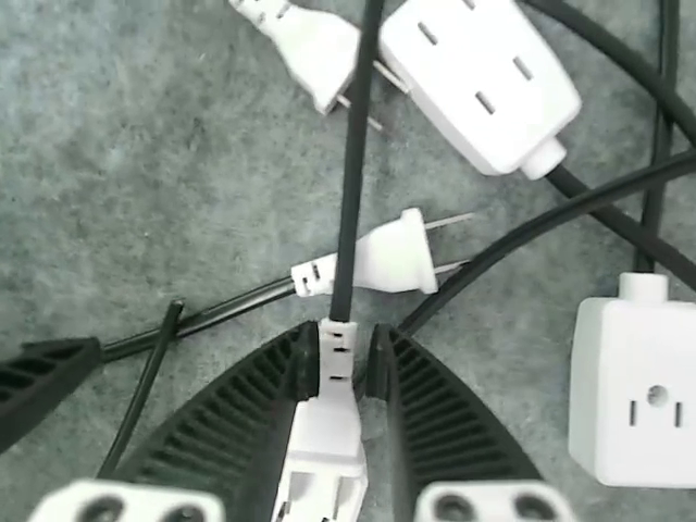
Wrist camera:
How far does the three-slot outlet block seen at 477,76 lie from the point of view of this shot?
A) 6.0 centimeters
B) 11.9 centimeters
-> B
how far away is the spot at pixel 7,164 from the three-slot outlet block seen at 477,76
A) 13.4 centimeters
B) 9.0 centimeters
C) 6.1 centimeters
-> A
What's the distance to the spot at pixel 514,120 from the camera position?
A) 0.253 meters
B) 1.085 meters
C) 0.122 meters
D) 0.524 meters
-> C
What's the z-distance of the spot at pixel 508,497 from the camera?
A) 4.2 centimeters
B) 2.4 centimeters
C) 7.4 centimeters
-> C
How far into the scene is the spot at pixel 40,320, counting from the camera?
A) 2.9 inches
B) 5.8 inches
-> B
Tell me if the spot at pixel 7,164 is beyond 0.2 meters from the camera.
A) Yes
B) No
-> B
